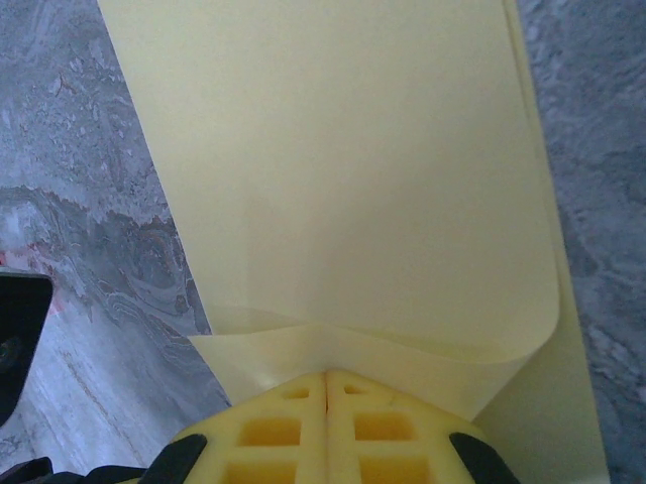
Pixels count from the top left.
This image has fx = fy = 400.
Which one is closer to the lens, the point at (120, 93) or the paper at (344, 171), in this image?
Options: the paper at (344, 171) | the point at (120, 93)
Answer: the paper at (344, 171)
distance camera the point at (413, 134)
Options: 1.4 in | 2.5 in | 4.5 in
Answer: 2.5 in
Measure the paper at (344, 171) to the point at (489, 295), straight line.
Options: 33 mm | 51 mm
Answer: 33 mm
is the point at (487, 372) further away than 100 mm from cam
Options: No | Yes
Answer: No
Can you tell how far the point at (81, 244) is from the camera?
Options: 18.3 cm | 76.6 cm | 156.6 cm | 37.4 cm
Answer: 18.3 cm
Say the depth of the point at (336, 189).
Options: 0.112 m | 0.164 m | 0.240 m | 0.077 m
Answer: 0.077 m
